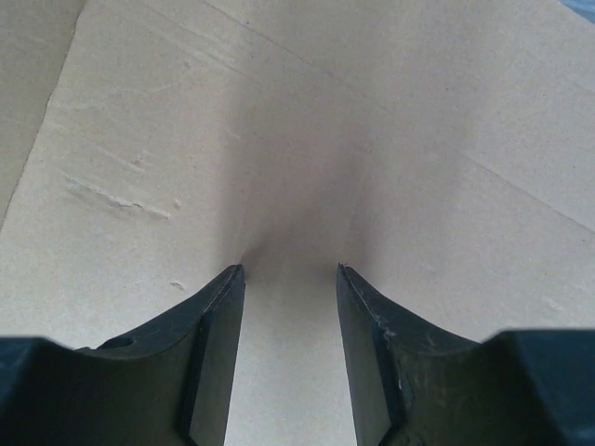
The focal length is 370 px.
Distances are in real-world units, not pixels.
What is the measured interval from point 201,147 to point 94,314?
0.08 meters

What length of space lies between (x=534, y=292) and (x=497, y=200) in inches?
2.06

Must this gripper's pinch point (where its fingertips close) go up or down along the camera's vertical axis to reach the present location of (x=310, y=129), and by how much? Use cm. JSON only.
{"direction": "up", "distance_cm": 5.7}

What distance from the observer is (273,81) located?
0.14m

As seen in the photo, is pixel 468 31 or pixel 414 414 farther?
pixel 468 31

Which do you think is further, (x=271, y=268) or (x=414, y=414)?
(x=271, y=268)

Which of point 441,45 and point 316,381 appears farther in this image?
point 316,381

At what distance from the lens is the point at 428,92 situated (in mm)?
146

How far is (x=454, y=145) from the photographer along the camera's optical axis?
0.498 ft

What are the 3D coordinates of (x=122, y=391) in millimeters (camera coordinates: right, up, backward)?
(-24, -23, -51)

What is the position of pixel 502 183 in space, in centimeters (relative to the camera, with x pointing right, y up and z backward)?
(9.0, 1.9, -15.6)

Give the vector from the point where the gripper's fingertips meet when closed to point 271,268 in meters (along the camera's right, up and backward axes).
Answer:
(-0.007, 0.000, -0.009)

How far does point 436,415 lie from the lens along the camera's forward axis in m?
0.05

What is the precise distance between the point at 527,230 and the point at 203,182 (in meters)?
0.14

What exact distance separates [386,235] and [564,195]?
0.259ft

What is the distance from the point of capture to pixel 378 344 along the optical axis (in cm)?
7.5

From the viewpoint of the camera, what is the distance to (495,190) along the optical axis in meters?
0.16

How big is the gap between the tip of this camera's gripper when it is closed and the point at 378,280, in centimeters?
4.1

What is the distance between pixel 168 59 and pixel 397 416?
13.8 cm

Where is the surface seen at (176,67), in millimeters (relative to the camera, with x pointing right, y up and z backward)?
(-44, 61, -138)

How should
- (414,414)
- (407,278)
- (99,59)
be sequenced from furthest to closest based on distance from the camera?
(407,278)
(99,59)
(414,414)

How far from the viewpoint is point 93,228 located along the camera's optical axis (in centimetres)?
14.7

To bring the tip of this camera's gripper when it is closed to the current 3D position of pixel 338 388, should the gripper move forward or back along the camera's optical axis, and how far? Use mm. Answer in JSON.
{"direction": "forward", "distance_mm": 19}

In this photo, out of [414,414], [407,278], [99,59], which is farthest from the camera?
[407,278]

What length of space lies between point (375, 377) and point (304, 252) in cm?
8.4

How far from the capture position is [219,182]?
14.8 cm

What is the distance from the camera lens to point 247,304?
160 millimetres
